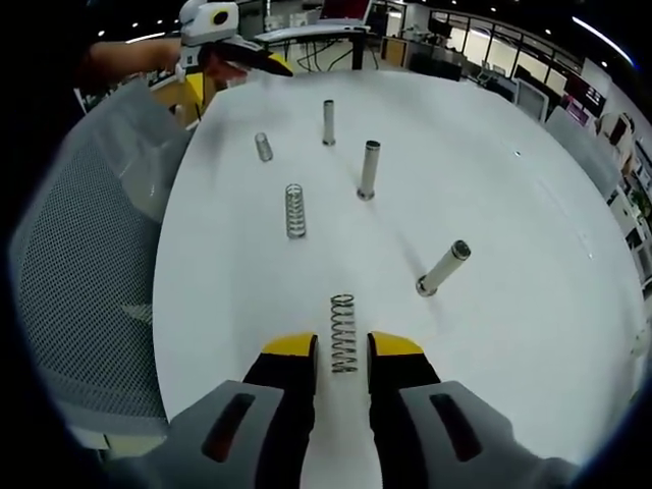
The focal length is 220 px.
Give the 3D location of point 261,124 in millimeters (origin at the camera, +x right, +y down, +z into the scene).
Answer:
(-114, -180, 288)

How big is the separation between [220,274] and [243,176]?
11.7 centimetres

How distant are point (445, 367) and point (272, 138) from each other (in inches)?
12.41

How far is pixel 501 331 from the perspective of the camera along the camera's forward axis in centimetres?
12.7

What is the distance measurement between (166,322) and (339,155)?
24.5 cm

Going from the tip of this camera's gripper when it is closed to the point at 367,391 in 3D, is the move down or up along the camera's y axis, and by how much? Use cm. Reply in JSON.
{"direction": "down", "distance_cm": 3.3}

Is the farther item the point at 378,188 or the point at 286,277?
the point at 378,188

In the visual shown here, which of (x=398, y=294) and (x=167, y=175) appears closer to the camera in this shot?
(x=398, y=294)

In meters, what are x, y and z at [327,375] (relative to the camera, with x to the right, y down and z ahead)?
(-0.005, 0.085, 0.118)

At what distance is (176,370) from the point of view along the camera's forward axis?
0.11m

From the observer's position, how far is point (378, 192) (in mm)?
205

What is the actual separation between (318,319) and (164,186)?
0.27m

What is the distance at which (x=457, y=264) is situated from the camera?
0.355ft

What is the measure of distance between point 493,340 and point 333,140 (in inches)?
10.55

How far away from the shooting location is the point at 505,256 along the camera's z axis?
0.17 meters

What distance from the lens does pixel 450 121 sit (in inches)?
12.65

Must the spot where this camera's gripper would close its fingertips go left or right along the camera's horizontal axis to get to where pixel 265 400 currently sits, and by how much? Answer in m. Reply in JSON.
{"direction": "left", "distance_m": 0.026}

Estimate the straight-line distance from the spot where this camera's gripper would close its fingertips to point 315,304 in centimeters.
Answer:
3.2

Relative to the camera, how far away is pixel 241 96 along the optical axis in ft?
1.27

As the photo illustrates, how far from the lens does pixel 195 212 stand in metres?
0.19

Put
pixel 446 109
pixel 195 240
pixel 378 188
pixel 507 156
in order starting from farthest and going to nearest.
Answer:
pixel 446 109 → pixel 507 156 → pixel 378 188 → pixel 195 240

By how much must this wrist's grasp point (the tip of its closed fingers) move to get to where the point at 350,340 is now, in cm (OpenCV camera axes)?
(0.6, 0.4, 0.5)

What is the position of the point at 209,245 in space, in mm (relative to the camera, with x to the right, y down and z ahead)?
(-111, 4, 169)

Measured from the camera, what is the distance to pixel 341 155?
23.7 cm

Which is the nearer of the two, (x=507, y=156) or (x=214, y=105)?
(x=507, y=156)

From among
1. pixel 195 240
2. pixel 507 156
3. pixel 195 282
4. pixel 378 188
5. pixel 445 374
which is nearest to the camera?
pixel 445 374

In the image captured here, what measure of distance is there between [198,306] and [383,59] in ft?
17.94
